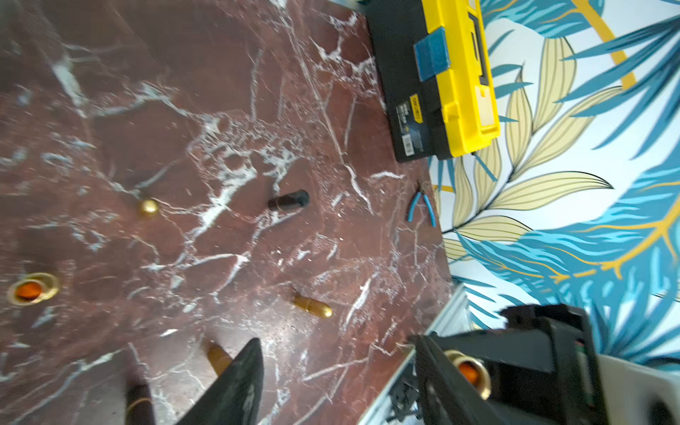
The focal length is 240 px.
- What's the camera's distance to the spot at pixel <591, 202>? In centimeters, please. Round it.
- It's roughly 50 cm from the lens.
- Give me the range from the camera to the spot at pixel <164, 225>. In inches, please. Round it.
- The spot at pixel <164, 225> sits about 10 in away.
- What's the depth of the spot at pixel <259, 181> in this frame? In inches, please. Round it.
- About 13 in.
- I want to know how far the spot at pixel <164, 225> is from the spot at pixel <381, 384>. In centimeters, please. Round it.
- Around 46 cm.
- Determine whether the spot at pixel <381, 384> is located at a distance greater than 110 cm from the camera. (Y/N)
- N.
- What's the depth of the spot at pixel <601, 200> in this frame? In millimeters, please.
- Close to 486 mm.
